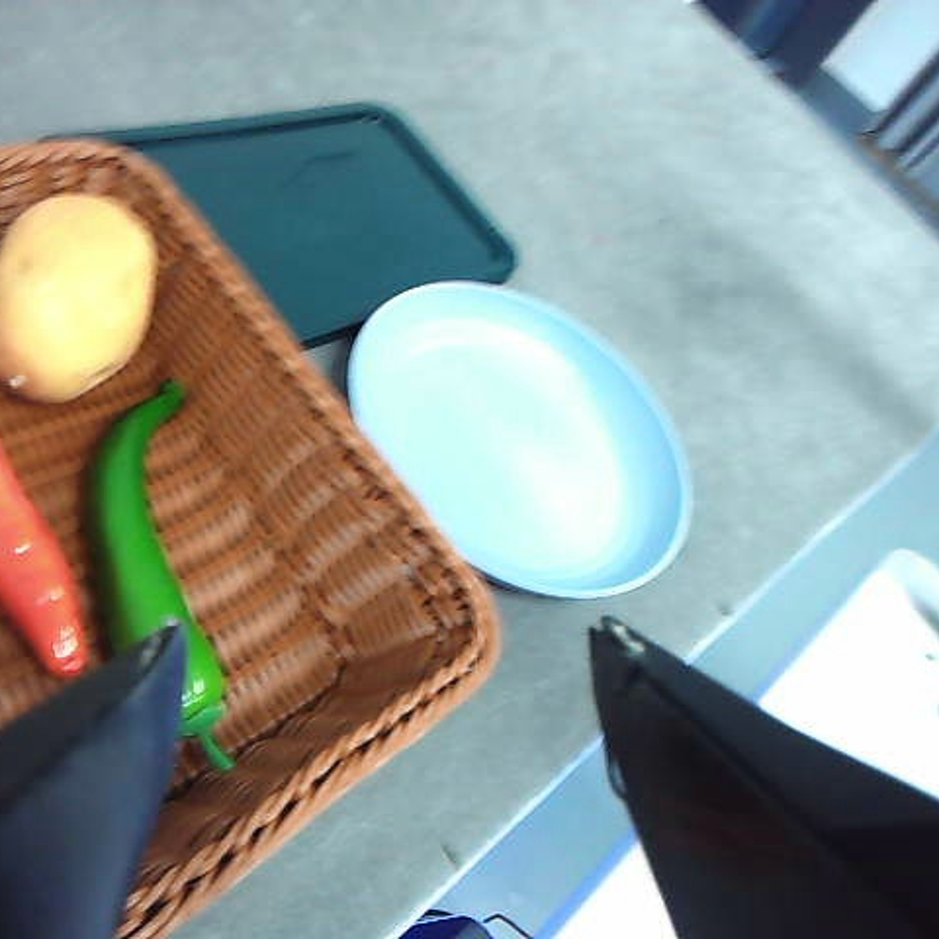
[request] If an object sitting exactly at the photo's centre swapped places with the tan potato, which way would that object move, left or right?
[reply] left
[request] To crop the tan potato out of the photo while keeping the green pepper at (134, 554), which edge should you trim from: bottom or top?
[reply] top
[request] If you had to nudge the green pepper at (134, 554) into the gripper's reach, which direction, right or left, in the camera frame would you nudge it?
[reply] right
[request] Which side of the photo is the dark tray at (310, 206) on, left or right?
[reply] left
